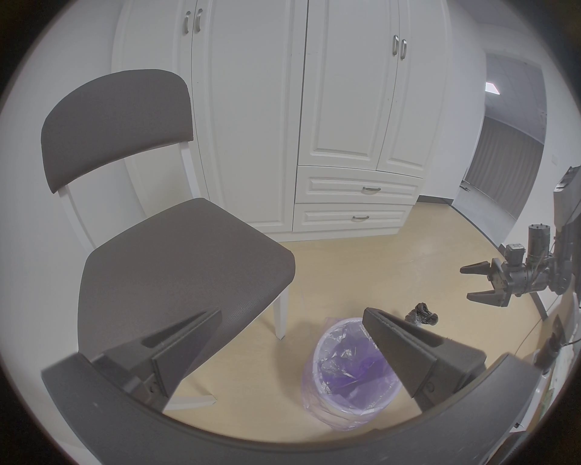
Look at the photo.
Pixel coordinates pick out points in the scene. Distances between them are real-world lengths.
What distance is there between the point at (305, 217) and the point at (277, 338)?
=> Around 57.6 cm.
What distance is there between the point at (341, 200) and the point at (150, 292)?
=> Around 80.0 cm.
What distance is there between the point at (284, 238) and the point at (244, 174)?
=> Around 41.8 cm.
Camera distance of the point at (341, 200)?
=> Around 77.2 cm.
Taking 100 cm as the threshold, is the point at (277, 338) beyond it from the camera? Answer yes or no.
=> No.
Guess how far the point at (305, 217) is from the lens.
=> Around 81.8 cm.
